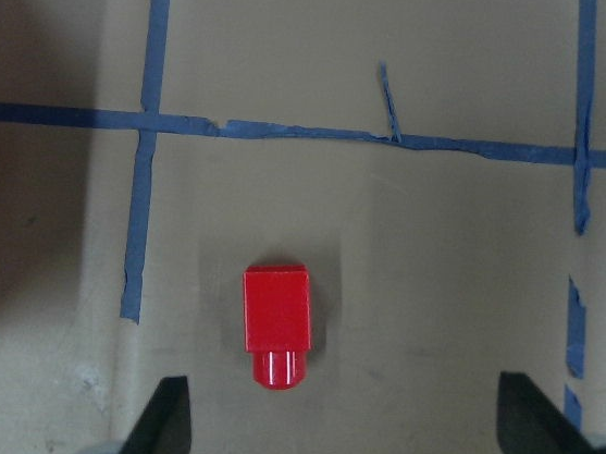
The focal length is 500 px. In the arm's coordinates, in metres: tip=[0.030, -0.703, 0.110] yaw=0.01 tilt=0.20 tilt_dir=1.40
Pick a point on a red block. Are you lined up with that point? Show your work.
Red block: pixel (275, 291)
Where the gripper would land: (320, 335)
Gap right in the picture ~ -0.023 m
Gap up in the picture ~ 0.026 m
Picture right, in the arm's axes = (cos(yaw), sin(yaw)) = (cos(0.01), sin(0.01)) = (1.000, 0.010)
Picture up, in the arm's axes = (-sin(yaw), cos(yaw)) = (-0.010, 1.000)
Move = gap right * picture right + gap up * picture up = -0.023 * (1.000, 0.010) + 0.026 * (-0.010, 1.000) = (-0.023, 0.026) m
New position = tip + move = (0.030, -0.703) + (-0.023, 0.026) = (0.007, -0.677) m
Distance to move = sqrt((-0.023)**2 + 0.026**2) = 0.035 m
Lined up (within 0.02 m)? 0.035 >= 0.02, so no
